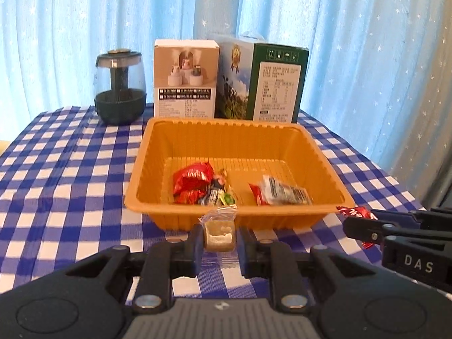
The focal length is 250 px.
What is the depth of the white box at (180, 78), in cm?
50.8
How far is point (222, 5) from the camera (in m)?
0.570
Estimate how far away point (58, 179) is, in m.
0.344
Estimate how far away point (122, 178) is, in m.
0.367
